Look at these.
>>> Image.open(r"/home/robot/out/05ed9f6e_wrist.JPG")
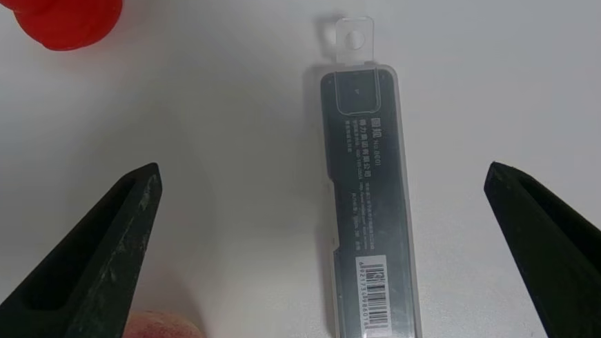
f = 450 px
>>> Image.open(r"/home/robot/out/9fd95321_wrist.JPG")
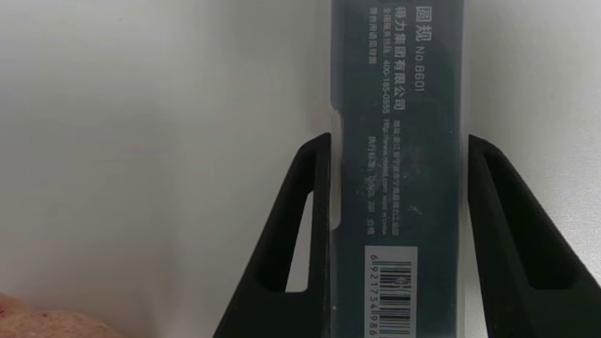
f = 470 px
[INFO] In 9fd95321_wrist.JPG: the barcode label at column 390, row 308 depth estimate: 122mm
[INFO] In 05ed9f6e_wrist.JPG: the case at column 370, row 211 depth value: 197mm
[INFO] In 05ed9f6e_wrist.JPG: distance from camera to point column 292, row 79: 219mm
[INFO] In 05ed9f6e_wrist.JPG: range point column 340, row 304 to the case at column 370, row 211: 42mm
